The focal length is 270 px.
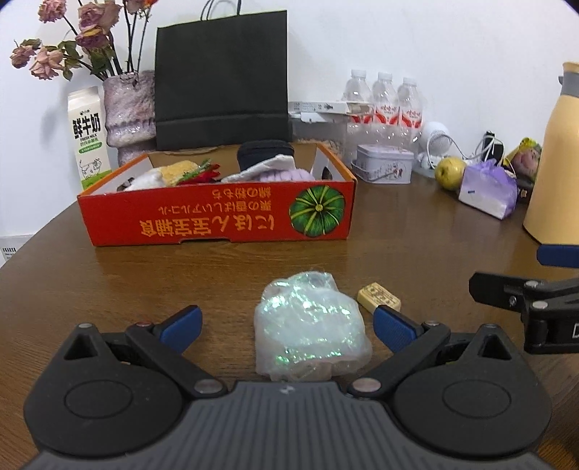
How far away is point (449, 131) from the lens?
1.856ft

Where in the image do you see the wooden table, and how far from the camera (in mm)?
(416, 231), 322 mm

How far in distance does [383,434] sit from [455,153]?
0.68 metres

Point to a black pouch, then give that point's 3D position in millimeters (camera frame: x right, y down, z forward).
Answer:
(264, 151), at (-29, -109, 314)

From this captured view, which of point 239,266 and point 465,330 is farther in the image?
point 239,266

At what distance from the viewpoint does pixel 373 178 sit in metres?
0.48

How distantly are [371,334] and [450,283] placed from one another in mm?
116

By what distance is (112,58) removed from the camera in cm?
34.2

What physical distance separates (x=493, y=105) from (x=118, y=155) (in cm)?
95.5

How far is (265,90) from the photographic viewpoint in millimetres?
418

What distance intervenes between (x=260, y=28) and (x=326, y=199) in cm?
34.6

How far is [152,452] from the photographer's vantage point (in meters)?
0.04

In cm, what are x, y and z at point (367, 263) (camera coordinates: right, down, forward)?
(7.9, 2.2, 26.5)

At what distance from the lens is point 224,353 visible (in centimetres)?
17.1

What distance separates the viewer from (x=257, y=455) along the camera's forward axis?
38 mm

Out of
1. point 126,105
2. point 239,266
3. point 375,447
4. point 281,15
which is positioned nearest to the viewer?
point 375,447

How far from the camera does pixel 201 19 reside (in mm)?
416

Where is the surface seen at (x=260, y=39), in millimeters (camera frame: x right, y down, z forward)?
(-48, -348, 369)

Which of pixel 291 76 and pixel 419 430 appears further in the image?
pixel 291 76
